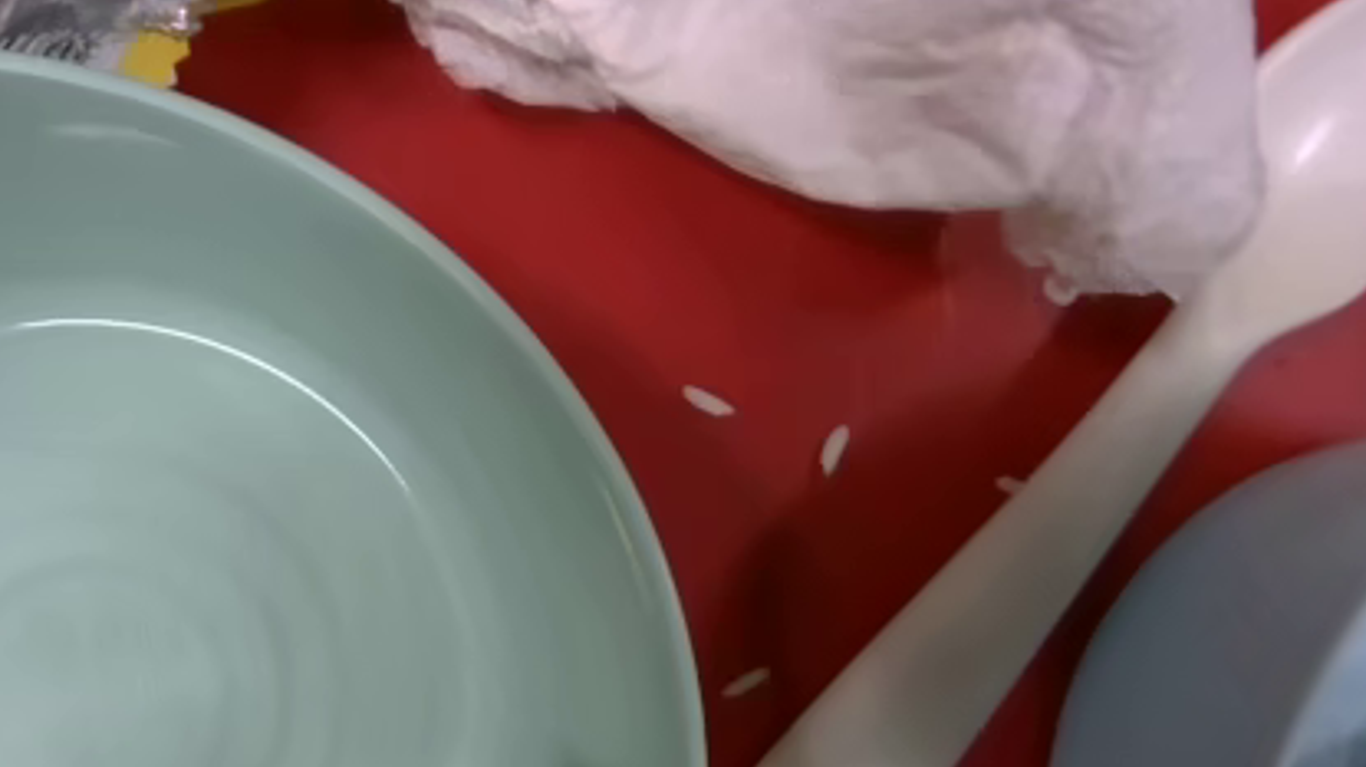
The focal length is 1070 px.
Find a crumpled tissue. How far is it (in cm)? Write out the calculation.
Position in the image: (827, 18)
Endpoints: (498, 93), (1252, 93)
Apparent span = 1252 - 498 = 754 px
Real span ~ 7.6 cm
Depth = focal length * real span / apparent span = 1070 * 7.6 / 754 = 10.8 cm
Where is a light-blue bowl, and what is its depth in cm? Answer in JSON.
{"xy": [1216, 745], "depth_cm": 10.8}
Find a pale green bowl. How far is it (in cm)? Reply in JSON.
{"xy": [1, 544], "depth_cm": 11.9}
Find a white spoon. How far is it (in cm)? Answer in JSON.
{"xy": [1153, 449], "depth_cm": 13.5}
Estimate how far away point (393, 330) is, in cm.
10.7
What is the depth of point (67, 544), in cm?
12.0
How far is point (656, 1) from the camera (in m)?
0.117
